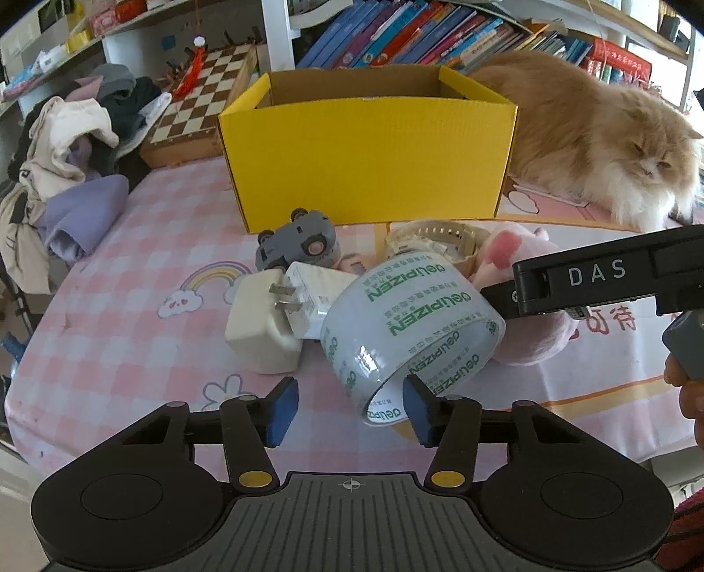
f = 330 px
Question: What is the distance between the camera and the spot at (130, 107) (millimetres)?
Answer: around 401 millimetres

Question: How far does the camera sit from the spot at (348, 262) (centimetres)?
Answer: around 23.8 centimetres

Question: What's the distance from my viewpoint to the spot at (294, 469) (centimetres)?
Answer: around 15.9 centimetres

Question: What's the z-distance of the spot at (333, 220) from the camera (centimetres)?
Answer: around 28.6 centimetres

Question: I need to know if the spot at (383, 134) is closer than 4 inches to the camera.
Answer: no

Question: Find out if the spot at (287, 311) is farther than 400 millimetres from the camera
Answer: no

